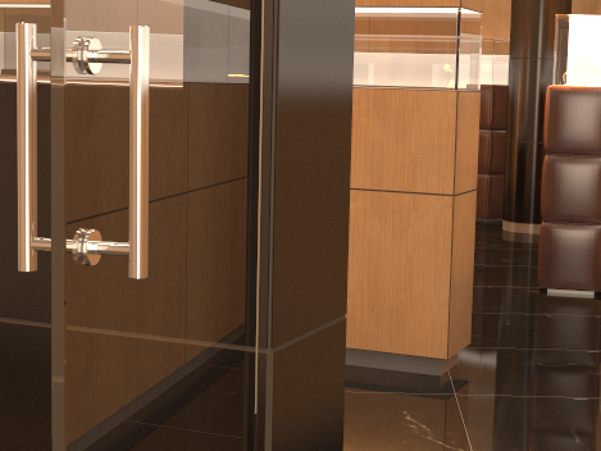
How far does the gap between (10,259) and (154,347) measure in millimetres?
900

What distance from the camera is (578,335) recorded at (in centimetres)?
676

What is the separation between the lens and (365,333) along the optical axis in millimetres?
5855

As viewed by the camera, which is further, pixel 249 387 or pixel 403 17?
pixel 403 17

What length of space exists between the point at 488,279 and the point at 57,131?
7474mm

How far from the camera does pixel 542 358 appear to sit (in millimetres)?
6171

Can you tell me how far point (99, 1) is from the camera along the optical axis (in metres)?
1.47

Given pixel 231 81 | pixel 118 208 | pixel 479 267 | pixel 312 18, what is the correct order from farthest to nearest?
1. pixel 479 267
2. pixel 312 18
3. pixel 231 81
4. pixel 118 208

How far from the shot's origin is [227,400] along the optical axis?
2109 mm

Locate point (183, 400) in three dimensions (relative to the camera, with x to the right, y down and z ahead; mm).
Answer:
(-188, 284, 1872)

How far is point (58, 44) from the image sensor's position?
1.39 meters

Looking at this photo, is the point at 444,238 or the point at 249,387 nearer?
the point at 249,387

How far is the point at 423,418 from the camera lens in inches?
198

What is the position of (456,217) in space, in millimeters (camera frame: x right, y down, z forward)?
(782, -42, 5637)

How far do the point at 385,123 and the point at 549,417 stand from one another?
166 cm

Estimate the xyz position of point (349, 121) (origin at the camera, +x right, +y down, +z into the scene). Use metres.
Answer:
(0.11, -0.24, 2.57)

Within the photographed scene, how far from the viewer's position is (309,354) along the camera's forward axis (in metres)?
2.46

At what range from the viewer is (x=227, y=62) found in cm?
200

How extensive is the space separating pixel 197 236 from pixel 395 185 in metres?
3.87

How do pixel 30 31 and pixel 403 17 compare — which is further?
pixel 403 17

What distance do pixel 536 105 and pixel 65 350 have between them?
1028cm

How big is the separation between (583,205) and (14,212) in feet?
19.9

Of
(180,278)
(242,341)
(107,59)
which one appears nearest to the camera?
(107,59)
